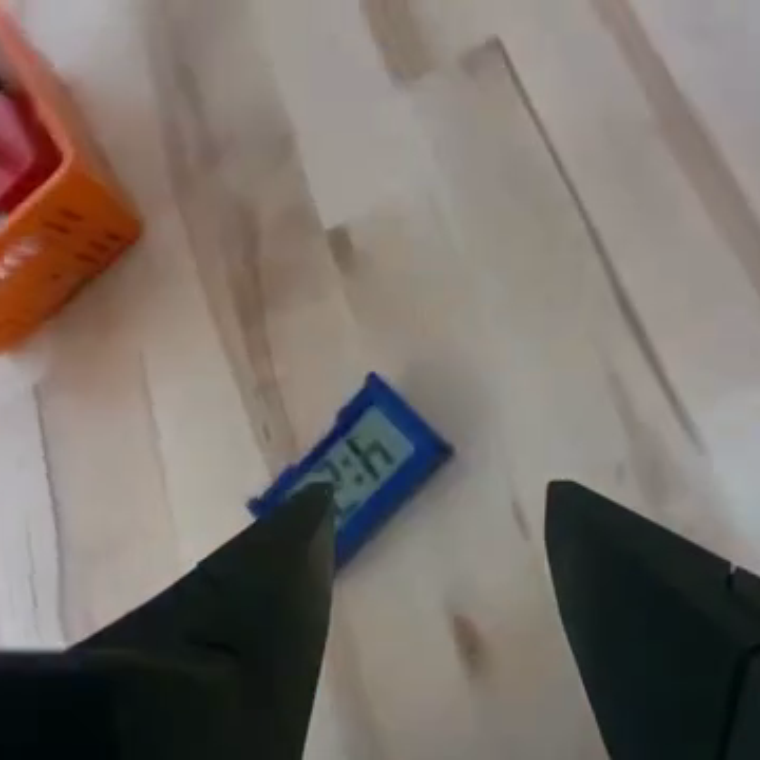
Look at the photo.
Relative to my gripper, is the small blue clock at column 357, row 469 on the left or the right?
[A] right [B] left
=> B
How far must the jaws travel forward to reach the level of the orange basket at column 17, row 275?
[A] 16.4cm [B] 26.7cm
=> A
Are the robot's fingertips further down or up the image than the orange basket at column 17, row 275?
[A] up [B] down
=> B
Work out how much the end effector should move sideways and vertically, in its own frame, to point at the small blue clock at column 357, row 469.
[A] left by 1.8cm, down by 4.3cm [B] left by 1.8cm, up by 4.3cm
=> A
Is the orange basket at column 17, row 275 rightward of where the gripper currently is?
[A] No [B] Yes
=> A
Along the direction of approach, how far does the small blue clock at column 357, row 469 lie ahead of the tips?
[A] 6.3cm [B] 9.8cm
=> B
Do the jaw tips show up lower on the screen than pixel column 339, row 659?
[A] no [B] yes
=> A
